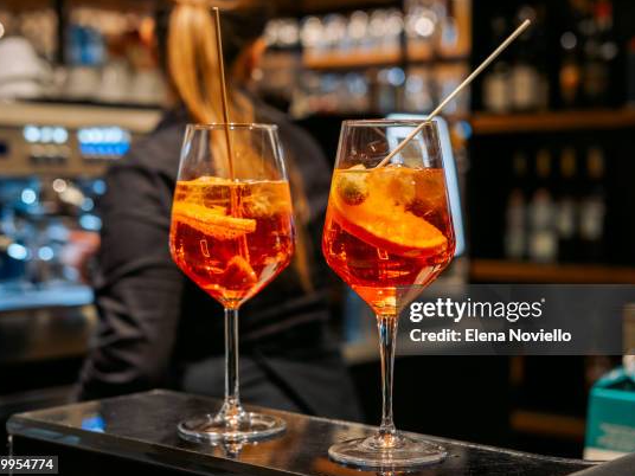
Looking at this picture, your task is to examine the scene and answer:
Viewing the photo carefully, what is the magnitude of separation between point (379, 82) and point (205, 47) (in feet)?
9.56

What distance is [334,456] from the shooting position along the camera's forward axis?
3.03ft

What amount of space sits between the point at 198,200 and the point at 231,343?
0.14 metres

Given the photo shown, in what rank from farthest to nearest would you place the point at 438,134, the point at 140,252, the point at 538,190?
the point at 538,190
the point at 140,252
the point at 438,134

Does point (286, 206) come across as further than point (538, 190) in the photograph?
No

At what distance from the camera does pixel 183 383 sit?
5.83ft

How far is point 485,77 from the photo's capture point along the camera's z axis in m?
4.61

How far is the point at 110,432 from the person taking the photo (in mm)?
1036

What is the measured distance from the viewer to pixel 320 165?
205 cm

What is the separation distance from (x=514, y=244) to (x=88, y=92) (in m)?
1.88

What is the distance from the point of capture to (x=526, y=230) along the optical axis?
4.55 metres

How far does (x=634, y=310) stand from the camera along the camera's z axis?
3.21 feet

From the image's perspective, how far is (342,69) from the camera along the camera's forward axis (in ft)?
19.6

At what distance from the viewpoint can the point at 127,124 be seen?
3758 millimetres

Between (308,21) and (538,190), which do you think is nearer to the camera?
(538,190)

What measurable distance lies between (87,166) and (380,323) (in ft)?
9.35

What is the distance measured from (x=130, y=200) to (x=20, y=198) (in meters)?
1.92

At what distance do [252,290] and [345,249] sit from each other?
0.17m

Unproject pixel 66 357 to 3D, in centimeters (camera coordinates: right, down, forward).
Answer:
(-75, 36, 329)

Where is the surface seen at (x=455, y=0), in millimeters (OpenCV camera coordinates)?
(705, -1213, 5591)

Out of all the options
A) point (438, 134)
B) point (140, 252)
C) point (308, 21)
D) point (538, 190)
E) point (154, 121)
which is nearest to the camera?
point (438, 134)

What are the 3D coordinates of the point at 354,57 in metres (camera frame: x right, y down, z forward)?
(0.20, -0.97, 5.86)

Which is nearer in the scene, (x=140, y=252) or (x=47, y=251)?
(x=140, y=252)
